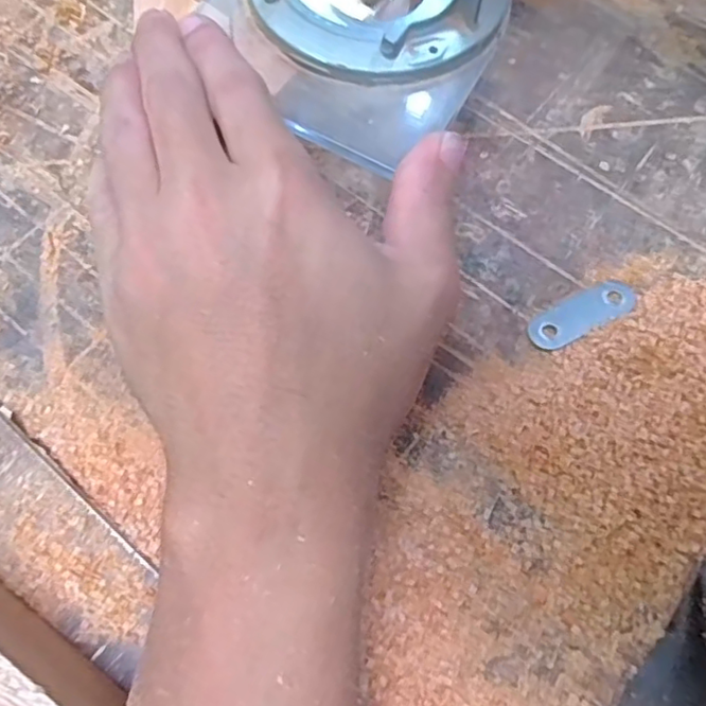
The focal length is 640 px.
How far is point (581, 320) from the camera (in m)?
0.239
